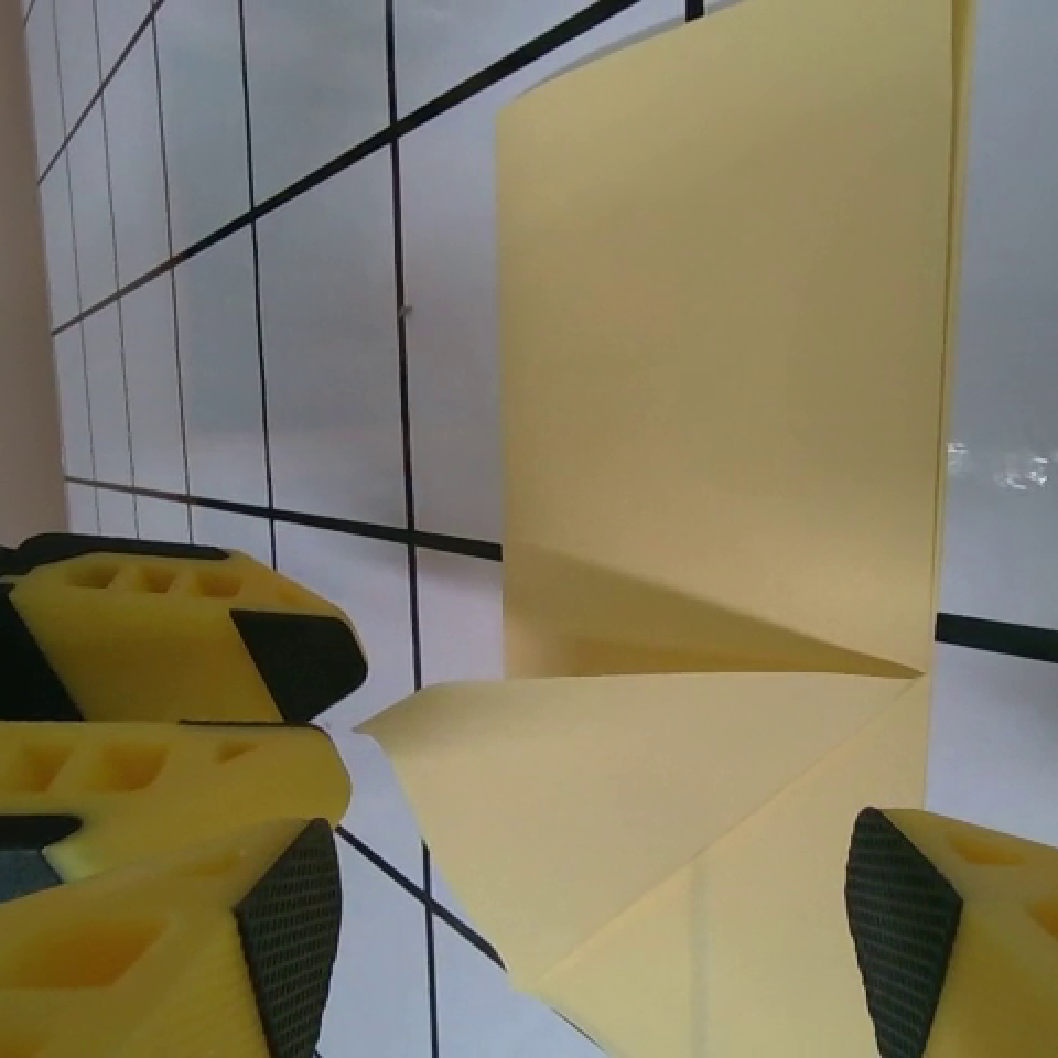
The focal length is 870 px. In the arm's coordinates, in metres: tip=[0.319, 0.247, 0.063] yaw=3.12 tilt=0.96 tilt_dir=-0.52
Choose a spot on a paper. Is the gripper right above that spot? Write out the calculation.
Paper: at (730, 197)
Spot straight below the gripper: (871, 759)
Gap right in the image ≈ -0.022 m
Gap up in the image ≈ 0.085 m
Image right, in the arm's axes = (cos(yaw), sin(yaw)) = (cos(3.12), sin(3.12)) = (-1.000, 0.022)
Image up, in the arm's axes = (-sin(yaw), cos(yaw)) = (-0.022, -1.000)
Move = gap right × image right + gap up × image up = -0.022 × (-1.000, 0.022) + 0.085 × (-0.022, -1.000) = (0.020, -0.085) m
New position = tip + move = (0.319, 0.247) + (0.020, -0.085) = (0.339, 0.162) m
Length of the move = √(0.020² + (-0.085)²) = 0.087 m
Lined up (within 0.02 m)? 0.087 ≥ 0.02, so no
